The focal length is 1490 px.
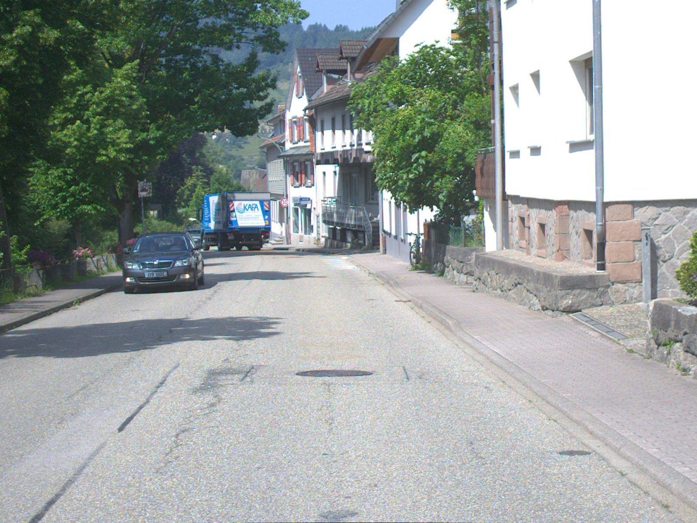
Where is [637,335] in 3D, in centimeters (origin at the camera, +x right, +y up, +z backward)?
(350, -89, -1811)

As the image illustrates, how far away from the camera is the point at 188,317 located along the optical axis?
25587mm

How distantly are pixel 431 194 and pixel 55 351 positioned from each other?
20.7 meters

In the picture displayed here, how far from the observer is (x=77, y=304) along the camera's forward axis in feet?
100

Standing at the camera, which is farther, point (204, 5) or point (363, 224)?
point (363, 224)

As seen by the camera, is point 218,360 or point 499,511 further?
point 218,360

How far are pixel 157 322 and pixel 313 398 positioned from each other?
11.4 m

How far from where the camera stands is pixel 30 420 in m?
12.2

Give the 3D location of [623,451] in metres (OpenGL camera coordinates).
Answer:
(1.93, -1.32, -10.45)

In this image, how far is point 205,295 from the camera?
33.0m

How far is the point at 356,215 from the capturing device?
76.0m

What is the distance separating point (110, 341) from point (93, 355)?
2.35 meters

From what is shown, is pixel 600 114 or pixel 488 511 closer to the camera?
pixel 488 511

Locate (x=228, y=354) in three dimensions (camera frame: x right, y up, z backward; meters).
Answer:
(-1.45, -1.13, -18.09)

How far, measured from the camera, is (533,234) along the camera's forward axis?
3017 centimetres

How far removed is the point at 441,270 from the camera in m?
40.4

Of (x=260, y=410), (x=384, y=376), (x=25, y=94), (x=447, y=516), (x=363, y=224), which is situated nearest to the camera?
(x=447, y=516)

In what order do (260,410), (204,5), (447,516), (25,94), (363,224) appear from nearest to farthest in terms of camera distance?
(447,516) < (260,410) < (25,94) < (204,5) < (363,224)

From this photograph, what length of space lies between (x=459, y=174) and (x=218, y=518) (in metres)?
29.9

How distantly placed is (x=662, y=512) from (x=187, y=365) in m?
9.12

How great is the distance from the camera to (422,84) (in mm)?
39161

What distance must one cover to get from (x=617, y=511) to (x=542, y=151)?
19365 mm

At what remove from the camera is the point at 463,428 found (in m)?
11.6
